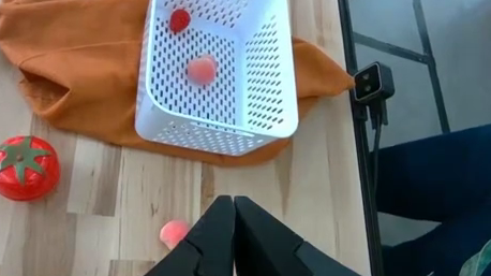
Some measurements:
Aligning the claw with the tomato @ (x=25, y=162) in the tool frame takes 156 mm to the left and 46 mm down.
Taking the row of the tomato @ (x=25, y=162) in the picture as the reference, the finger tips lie below it.
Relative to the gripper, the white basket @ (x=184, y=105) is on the left.
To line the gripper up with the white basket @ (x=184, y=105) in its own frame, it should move 36 mm to the left and 28 mm down.
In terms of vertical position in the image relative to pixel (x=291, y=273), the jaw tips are further up.
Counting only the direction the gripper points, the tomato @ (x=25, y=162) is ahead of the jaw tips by 159 mm.
